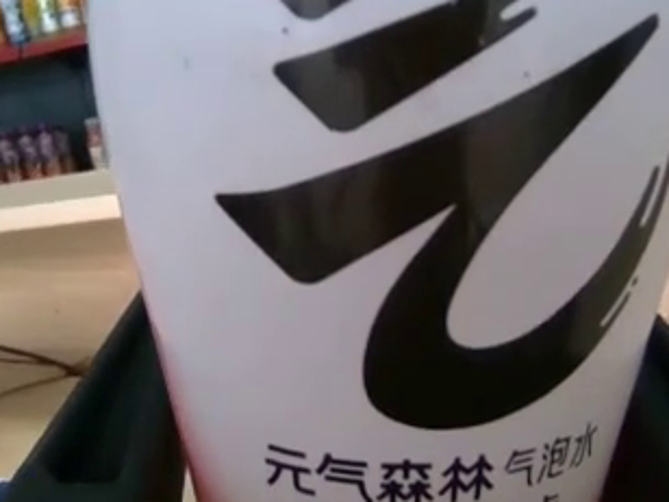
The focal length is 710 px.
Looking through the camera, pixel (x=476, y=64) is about 6 cm away.
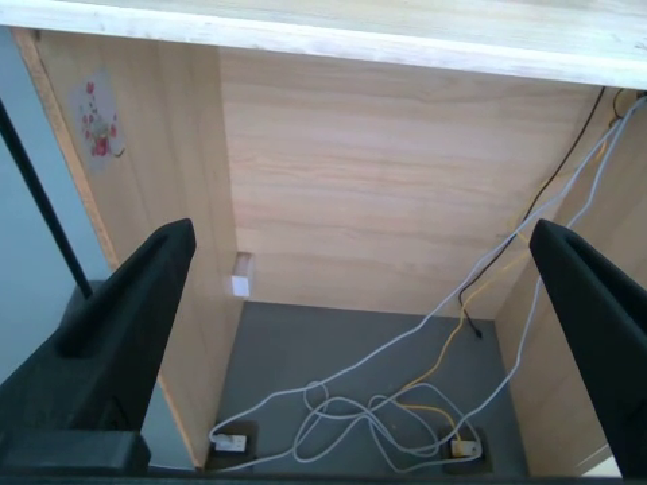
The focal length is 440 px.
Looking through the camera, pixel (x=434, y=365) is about 124 cm away.
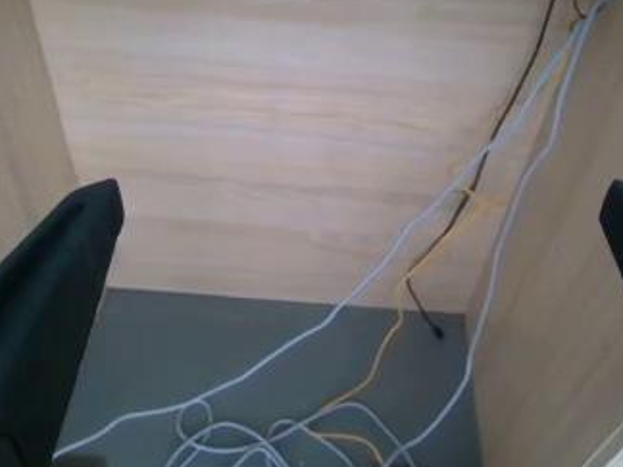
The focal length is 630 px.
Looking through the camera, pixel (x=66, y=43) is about 94 cm away.
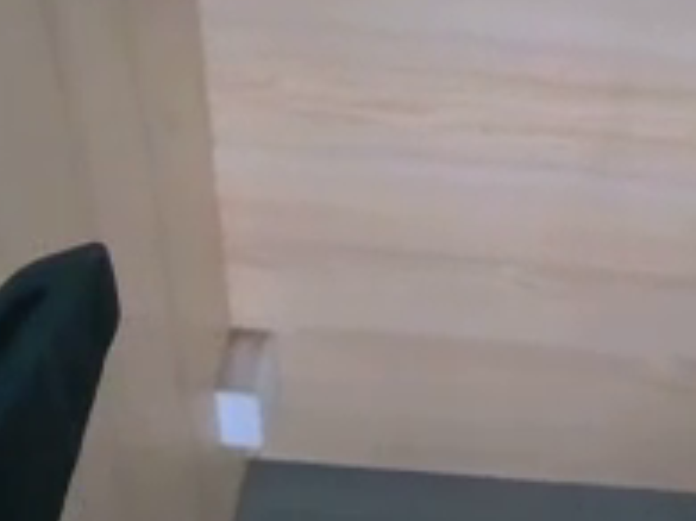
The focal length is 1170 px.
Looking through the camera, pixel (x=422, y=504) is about 131 cm away.
